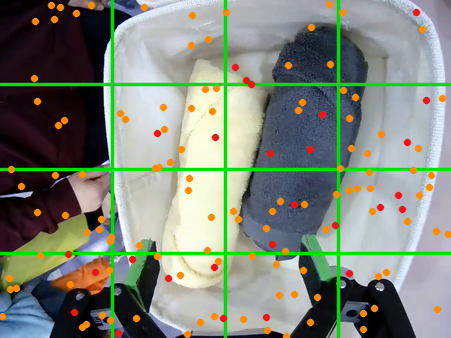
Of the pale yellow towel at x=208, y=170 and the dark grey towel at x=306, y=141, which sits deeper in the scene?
the pale yellow towel
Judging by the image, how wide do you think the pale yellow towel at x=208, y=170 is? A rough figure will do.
66 millimetres
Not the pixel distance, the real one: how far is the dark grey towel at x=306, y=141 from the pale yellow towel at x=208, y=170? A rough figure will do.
88 millimetres
